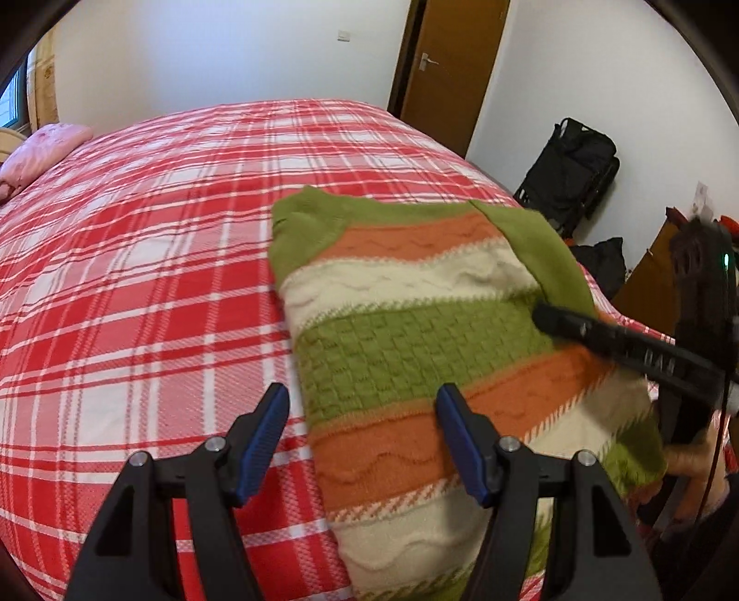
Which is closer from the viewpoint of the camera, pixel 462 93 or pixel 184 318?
pixel 184 318

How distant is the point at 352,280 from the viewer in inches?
6.38

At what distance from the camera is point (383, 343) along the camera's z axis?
0.138 m

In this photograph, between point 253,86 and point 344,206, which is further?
point 253,86

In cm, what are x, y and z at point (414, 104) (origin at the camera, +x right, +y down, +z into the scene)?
(40.4, -160.7, 169.0)

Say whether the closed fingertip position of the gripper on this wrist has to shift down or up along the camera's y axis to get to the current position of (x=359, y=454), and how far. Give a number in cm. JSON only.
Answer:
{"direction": "down", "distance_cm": 2.2}

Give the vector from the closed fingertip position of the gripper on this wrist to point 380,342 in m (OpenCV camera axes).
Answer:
(0.009, -0.021, 0.007)

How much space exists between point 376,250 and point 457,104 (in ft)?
8.076

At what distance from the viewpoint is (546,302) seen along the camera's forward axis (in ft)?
0.535

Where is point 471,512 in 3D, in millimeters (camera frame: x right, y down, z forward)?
(46, 83, 91)

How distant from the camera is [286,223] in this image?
20.1 centimetres

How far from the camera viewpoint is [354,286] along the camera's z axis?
15.9 centimetres

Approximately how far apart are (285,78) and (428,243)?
6.789 feet

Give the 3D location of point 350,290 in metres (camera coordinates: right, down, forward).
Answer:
(-0.006, -0.014, 0.156)

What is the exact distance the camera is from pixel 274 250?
0.193 metres

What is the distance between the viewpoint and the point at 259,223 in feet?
0.844

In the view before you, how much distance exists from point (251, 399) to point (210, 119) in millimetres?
878

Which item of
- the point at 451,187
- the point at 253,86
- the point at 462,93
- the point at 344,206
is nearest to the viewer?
the point at 344,206

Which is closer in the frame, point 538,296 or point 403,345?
point 403,345

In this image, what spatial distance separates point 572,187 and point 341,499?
6.189 ft

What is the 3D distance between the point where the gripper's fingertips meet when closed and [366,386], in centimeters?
0.8

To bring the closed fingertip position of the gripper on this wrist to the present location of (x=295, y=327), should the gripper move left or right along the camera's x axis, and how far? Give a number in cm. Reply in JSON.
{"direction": "left", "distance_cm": 3.6}

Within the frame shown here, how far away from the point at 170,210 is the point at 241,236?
118mm

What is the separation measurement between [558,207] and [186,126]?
1.890m

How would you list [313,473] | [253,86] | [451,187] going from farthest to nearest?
1. [253,86]
2. [451,187]
3. [313,473]

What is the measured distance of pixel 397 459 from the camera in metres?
0.104

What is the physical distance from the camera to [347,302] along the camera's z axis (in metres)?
0.150
